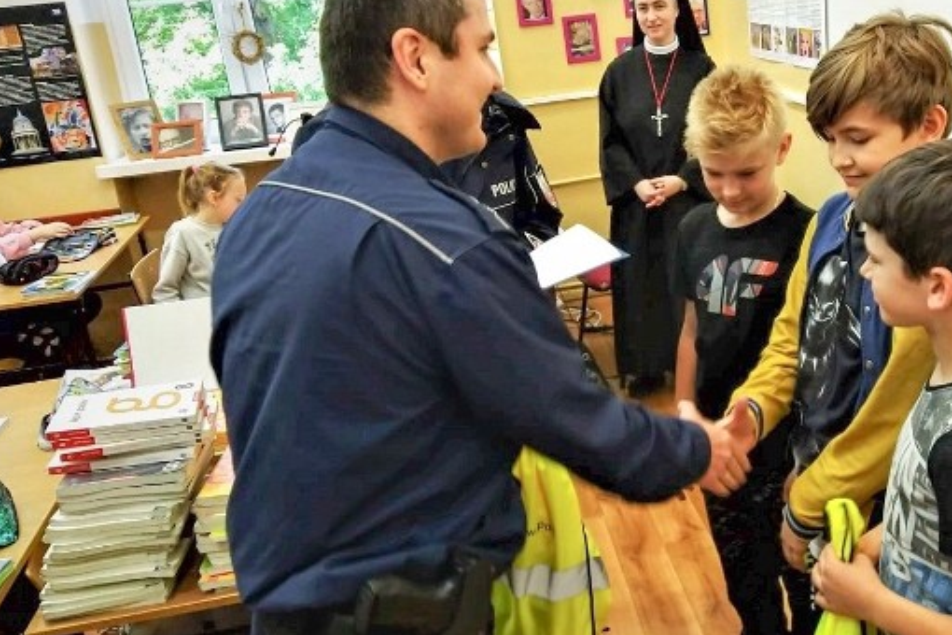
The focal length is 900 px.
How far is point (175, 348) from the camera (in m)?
2.273
